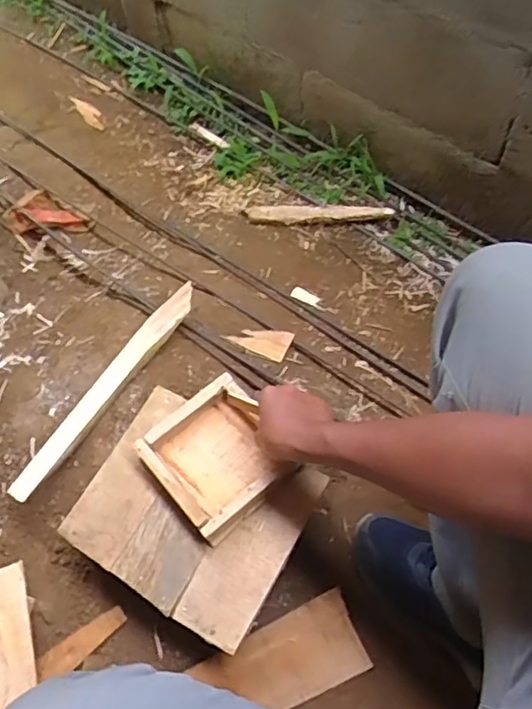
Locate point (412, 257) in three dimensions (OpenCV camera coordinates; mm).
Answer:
(268, -178, 1077)

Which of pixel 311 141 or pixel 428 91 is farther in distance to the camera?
pixel 311 141

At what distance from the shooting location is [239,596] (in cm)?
69.1

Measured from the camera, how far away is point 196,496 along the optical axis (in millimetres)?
731

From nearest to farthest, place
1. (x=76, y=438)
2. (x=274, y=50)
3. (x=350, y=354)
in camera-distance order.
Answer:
(x=76, y=438), (x=350, y=354), (x=274, y=50)

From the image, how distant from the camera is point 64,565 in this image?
82.8 centimetres

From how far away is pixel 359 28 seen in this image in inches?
35.63

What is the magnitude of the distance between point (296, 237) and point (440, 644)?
739mm

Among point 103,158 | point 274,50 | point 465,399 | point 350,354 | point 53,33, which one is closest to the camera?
point 465,399

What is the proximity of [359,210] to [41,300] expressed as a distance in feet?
2.081

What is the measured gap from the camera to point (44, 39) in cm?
160.7

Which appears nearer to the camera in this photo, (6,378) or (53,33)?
(6,378)

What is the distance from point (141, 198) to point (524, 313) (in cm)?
96.8

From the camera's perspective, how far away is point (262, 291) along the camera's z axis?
1.075 meters

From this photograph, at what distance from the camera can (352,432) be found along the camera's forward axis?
1.791ft

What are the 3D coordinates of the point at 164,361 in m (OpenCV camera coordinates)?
(-0.160, 0.011, 0.926)

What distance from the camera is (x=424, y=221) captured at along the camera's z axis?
108.8 centimetres

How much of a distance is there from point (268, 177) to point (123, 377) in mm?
586

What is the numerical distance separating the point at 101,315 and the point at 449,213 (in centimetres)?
65.3

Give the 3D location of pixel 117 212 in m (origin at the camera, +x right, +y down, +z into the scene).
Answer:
(-0.319, -0.305, 1.252)

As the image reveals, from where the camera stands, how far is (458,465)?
0.440 meters

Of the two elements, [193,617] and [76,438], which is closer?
[193,617]

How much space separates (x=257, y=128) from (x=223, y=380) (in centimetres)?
74.7
